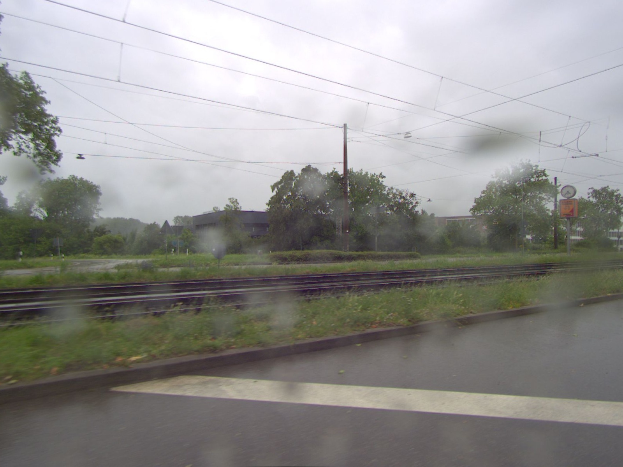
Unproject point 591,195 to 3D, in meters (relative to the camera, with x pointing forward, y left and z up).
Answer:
(73.19, -51.08, 6.77)

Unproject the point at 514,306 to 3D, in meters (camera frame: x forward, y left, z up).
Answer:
(7.80, -3.99, -1.38)

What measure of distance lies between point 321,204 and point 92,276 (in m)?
39.6

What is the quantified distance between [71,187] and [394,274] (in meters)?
79.4

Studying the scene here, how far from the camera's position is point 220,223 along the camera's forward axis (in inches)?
2369

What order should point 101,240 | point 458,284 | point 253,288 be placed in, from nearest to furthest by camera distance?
point 458,284 → point 253,288 → point 101,240

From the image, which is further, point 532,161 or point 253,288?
point 532,161

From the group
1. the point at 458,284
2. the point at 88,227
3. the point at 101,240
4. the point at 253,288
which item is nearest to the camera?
the point at 458,284

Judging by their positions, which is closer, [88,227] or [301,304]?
[301,304]

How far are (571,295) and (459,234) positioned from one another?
56.8 meters

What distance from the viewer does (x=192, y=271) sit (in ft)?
42.2

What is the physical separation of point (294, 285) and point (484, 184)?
60.5 meters

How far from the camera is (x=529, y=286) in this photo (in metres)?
9.04

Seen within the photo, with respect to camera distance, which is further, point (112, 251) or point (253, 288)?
point (112, 251)

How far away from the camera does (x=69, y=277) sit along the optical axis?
10.7 m

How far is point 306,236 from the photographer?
51.0 metres

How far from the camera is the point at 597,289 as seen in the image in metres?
10.1

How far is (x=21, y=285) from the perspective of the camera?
384 inches

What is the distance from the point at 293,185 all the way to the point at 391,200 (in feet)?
46.5

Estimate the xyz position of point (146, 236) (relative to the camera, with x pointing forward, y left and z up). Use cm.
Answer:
(6826, 3007, -43)

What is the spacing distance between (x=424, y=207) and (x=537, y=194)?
16382 mm

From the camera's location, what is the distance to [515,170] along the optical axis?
185 ft

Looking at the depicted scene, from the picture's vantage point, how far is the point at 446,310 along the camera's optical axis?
6.73 meters
